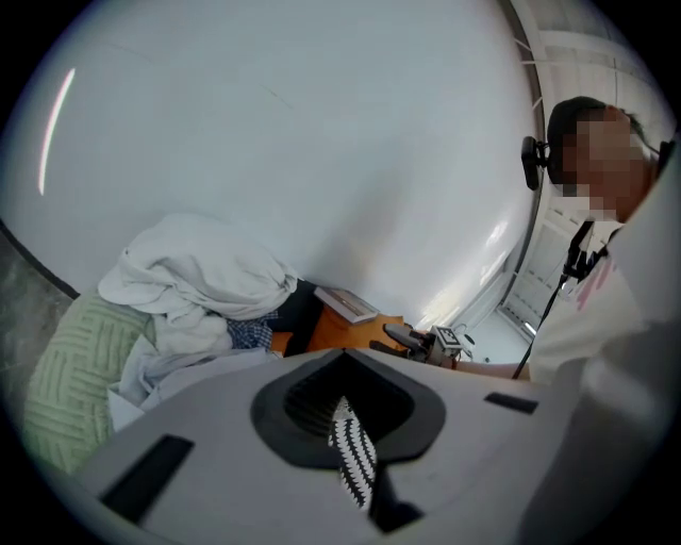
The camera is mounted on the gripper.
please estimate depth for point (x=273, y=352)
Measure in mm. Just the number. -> 359
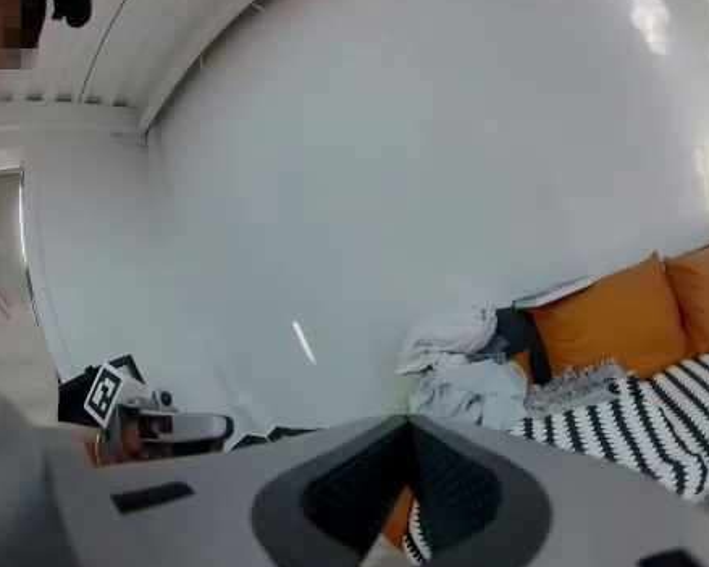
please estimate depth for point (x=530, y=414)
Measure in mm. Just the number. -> 497
